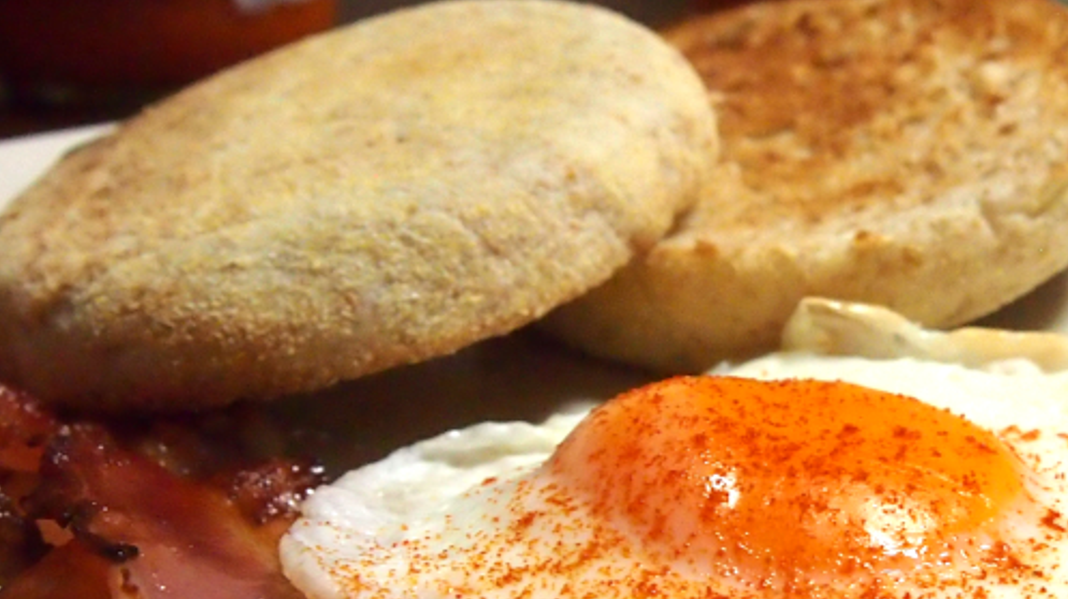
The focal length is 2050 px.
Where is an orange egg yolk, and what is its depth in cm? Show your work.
Location: (791, 479)
Edges: (551, 462), (1023, 497)
Apparent size = sqrt((1023 - 551)**2 + (497 - 462)**2) = 473 px
Real size ~ 4.4 cm
Depth = focal length * real size / apparent size = 2050 * 4.4 / 473 = 19.1 cm
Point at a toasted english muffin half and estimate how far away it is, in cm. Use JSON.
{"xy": [340, 209], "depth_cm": 21.4}
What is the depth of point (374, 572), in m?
0.19
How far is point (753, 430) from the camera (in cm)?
19.5
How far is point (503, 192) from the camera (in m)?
0.22
